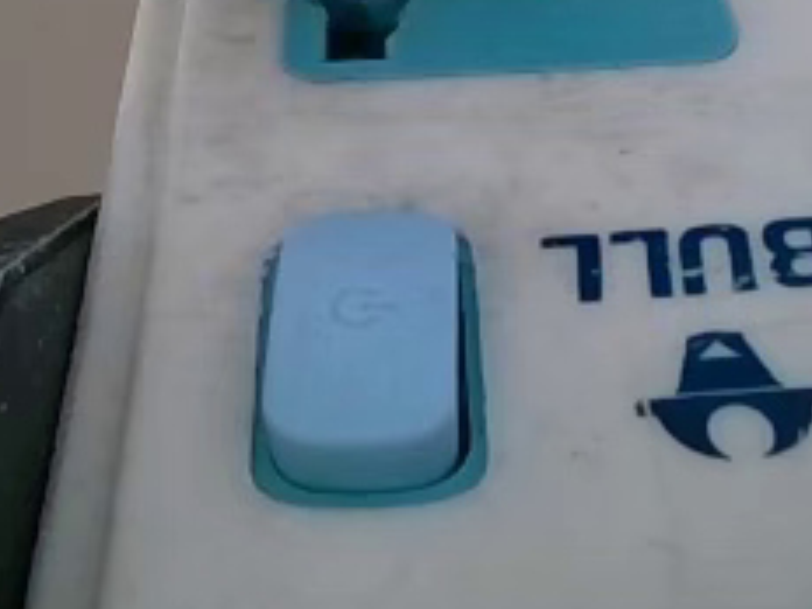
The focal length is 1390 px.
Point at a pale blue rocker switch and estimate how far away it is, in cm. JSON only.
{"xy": [358, 348], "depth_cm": 7.6}
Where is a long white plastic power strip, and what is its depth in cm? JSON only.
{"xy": [509, 323], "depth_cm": 8.1}
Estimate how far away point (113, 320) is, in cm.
8.2
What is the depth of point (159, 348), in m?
0.080
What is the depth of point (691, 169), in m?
0.089
